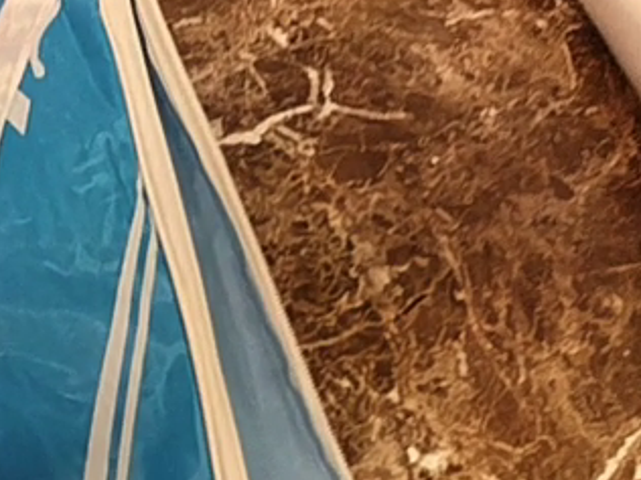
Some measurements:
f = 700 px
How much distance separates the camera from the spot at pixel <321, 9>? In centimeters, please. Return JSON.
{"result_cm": 36.7}

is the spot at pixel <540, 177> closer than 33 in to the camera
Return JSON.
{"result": true}

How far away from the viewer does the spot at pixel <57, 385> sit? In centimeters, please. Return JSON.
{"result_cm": 19.4}

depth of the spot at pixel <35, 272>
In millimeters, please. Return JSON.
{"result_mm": 198}

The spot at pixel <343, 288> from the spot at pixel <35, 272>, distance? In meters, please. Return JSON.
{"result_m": 0.130}

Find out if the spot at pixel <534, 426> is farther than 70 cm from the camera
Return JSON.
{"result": false}

